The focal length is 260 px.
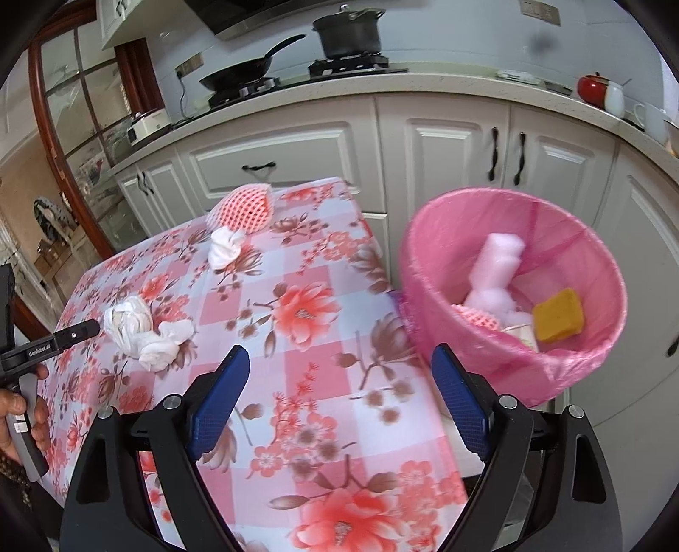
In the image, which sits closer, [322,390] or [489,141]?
[322,390]

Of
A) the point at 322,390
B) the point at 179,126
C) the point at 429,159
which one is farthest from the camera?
the point at 179,126

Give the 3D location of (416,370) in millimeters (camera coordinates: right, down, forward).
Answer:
(64, 77, 210)

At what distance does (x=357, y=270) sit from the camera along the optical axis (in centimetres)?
30.6

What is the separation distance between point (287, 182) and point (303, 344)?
59.8 centimetres

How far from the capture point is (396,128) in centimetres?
50.3

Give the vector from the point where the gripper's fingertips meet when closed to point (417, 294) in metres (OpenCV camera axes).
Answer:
(0.056, -0.026, 0.062)

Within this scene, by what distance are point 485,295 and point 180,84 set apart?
184.1 cm

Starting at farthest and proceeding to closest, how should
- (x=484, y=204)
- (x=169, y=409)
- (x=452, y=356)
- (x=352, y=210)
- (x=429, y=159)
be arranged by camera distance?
1. (x=429, y=159)
2. (x=352, y=210)
3. (x=484, y=204)
4. (x=452, y=356)
5. (x=169, y=409)

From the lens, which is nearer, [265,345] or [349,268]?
[265,345]

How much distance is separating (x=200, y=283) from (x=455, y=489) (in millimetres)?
389

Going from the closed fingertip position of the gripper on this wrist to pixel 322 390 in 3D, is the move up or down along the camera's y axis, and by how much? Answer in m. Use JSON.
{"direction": "down", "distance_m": 0.058}

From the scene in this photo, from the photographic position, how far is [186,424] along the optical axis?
0.063 metres

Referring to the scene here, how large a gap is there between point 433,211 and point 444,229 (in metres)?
0.038

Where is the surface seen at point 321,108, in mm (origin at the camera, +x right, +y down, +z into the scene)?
(-45, -400, 514)

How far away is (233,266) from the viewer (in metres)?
0.355

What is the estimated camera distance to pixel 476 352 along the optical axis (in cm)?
15.3

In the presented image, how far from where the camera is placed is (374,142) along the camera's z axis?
0.545m

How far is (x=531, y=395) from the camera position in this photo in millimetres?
129

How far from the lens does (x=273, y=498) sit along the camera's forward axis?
14.8 cm

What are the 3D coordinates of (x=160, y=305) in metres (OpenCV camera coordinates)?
(-0.273, 0.037, 0.327)

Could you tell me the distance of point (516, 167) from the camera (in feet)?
1.474

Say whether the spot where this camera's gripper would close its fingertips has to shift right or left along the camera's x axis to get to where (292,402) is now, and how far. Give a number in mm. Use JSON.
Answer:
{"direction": "left", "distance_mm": 44}

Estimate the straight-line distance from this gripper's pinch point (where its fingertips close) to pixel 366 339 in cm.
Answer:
11.6

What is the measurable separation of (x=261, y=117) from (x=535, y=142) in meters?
0.667

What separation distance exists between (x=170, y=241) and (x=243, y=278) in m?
0.276

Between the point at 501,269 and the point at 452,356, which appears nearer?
the point at 452,356
